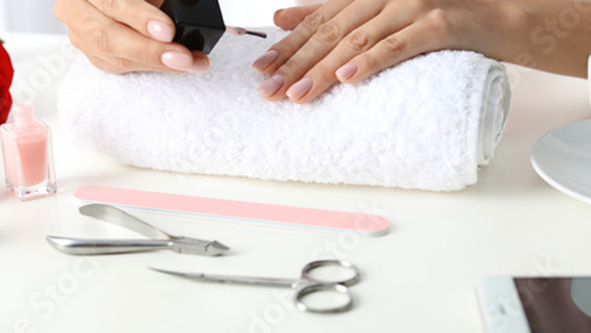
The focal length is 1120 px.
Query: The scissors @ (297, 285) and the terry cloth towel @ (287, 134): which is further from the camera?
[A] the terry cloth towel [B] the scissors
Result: [A] the terry cloth towel
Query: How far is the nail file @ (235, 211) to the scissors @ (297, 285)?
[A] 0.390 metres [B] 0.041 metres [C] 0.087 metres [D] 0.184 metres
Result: [C] 0.087 metres
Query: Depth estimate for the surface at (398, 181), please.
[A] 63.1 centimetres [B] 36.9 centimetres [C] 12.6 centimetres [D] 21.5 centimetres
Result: [A] 63.1 centimetres
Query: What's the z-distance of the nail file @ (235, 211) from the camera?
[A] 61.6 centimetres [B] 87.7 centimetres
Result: [A] 61.6 centimetres
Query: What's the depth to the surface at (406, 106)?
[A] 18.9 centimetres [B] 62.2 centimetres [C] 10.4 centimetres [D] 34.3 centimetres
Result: [B] 62.2 centimetres
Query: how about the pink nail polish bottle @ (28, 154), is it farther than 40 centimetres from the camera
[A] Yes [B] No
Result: [A] Yes
